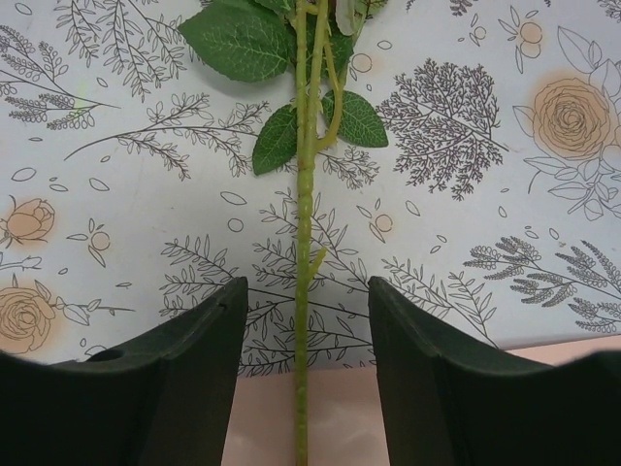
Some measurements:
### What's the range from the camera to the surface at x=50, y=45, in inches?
6.4in

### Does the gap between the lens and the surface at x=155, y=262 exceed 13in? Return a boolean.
false

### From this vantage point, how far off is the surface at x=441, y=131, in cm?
16.7cm

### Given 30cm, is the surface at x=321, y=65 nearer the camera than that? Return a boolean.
true

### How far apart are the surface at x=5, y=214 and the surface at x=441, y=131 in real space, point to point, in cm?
18.7cm

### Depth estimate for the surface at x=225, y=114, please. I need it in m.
0.163m

